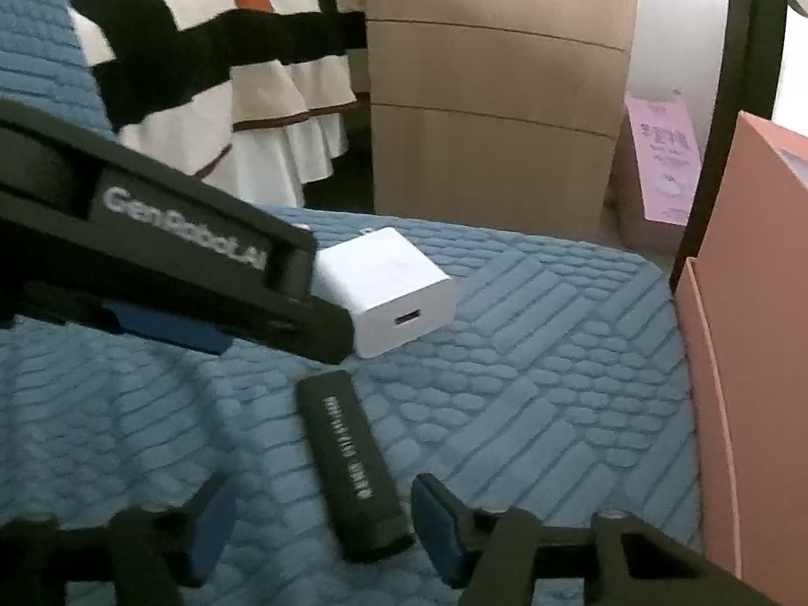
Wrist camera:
For horizontal centring in the image, the blue textured cover at 529,373 has to move to the left.
For the blue textured cover at 529,373 to get to the black stick at 354,471, it must be dragged across the image to the left.
The blue textured cover at 529,373 is the target; the vertical direction the black stick at 354,471 needs to travel in the image is up.
